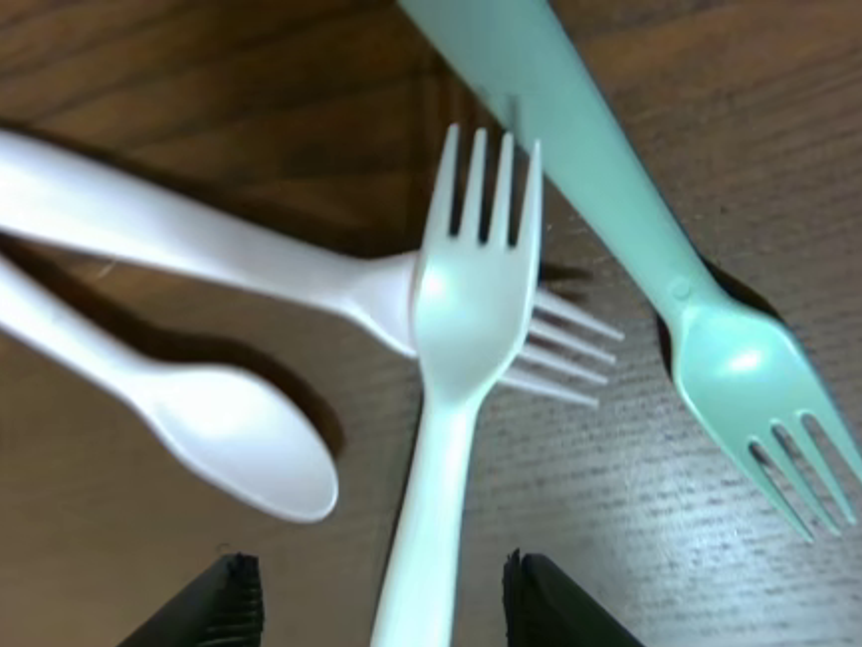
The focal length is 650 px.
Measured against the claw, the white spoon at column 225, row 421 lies left.
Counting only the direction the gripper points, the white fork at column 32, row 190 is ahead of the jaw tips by 8.3 centimeters.
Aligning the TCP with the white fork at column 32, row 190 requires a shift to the left.
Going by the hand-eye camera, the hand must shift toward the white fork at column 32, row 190 up.
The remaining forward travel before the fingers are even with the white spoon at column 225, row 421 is 6.8 centimeters.
